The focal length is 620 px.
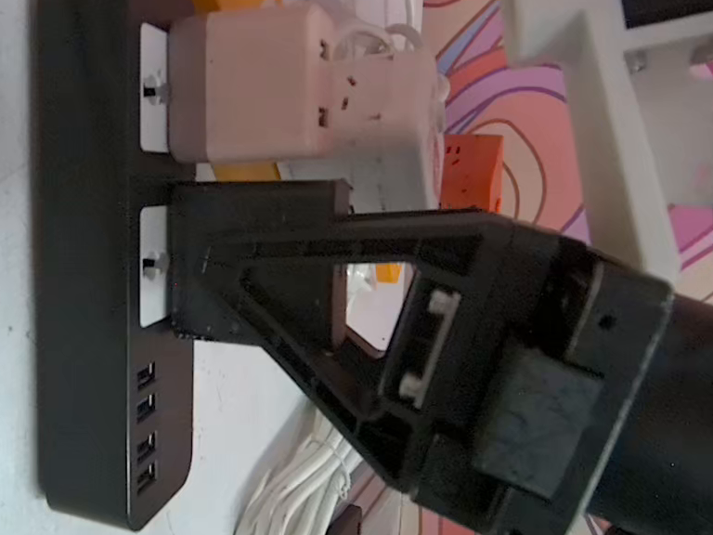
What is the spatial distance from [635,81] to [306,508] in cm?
27.0

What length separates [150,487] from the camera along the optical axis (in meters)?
0.194

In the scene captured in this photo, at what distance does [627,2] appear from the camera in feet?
0.571

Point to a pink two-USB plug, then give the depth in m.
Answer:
(259, 88), 0.184 m

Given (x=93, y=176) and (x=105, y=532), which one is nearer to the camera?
(x=93, y=176)

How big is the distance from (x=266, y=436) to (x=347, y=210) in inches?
8.33

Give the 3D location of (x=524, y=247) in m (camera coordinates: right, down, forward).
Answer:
(0.036, -0.004, 0.165)

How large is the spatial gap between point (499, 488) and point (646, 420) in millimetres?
38

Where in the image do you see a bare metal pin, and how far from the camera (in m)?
(154, 264), 0.185 m

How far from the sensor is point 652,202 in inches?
6.68

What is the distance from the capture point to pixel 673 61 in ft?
0.603

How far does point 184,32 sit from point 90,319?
8.7 cm

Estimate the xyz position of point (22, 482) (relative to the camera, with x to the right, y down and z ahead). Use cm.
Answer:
(-10.3, 6.5, 17.6)

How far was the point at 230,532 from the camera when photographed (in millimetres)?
331

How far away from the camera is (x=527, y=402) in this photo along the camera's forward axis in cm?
15.4

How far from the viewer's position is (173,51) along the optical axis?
7.24 inches

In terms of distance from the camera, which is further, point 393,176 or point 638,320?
point 393,176

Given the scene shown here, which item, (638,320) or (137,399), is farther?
(137,399)

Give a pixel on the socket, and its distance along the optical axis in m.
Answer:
(85, 291), 0.174 m

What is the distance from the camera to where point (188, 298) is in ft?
0.641
